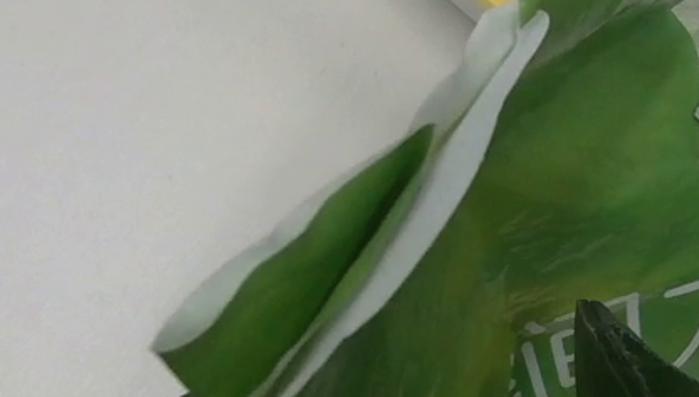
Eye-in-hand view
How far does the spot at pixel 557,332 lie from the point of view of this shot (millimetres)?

Estimated at 168 millimetres.

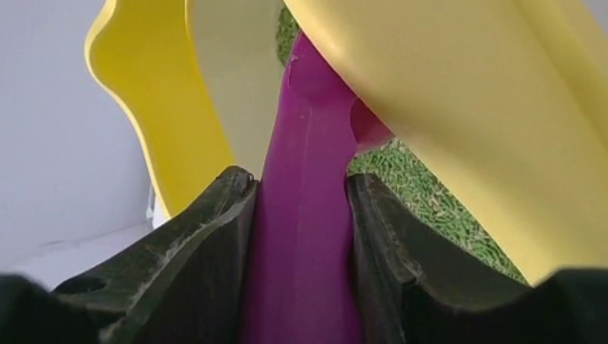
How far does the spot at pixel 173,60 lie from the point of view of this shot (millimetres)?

Estimated at 389 millimetres.

